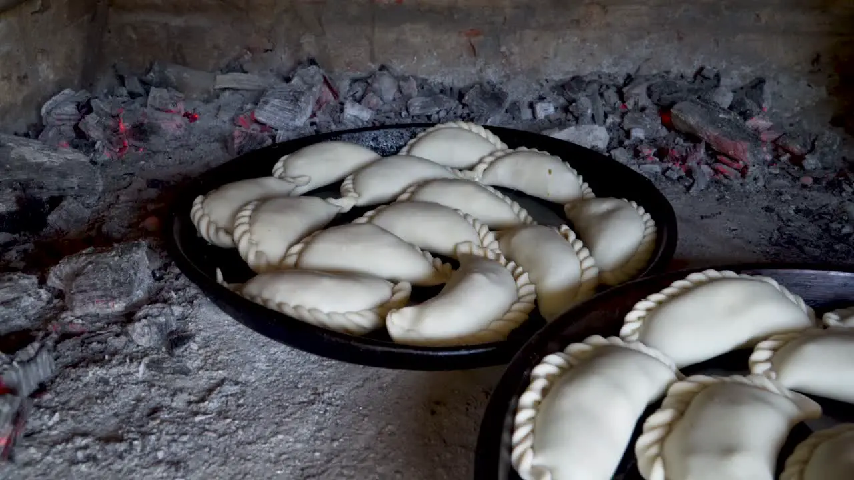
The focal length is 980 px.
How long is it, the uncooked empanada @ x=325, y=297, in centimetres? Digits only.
12.3
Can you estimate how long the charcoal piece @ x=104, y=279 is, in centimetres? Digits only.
7.5
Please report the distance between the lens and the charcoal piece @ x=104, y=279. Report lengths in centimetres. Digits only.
70.7
